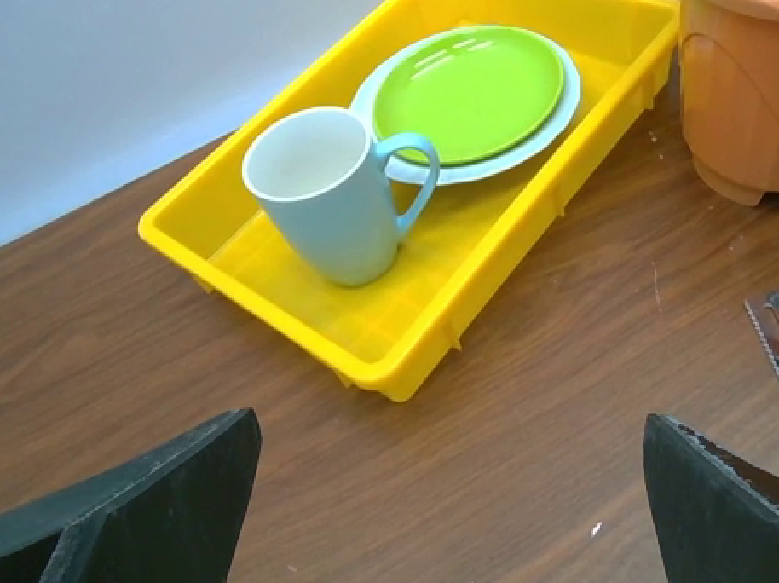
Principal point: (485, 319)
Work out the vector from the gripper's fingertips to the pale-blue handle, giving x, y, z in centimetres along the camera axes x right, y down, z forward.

(-4.4, -13.3, 26.0)

